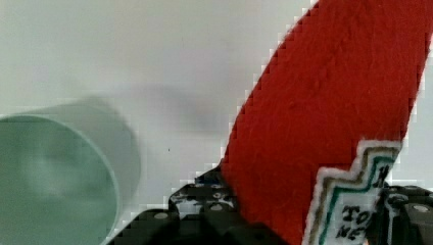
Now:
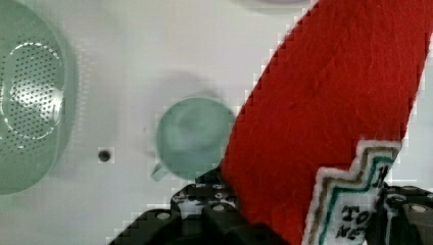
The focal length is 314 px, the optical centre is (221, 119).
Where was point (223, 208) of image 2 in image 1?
on the gripper
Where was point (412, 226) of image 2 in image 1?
on the gripper
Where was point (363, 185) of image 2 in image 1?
on the gripper
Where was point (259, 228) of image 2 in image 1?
on the gripper
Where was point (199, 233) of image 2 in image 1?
on the gripper
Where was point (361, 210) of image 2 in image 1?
on the gripper
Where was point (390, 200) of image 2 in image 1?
on the gripper
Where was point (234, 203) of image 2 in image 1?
on the gripper
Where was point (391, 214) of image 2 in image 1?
on the gripper
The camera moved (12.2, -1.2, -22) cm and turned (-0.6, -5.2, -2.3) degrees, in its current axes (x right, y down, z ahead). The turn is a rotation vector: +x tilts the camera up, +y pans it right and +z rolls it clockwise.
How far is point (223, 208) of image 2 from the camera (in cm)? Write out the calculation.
Match in image 1: it moves with the camera, so can't triangulate
Depth ≈ 10.9 cm
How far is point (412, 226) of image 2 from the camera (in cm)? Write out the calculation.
Match in image 1: it moves with the camera, so can't triangulate
Depth ≈ 9.7 cm
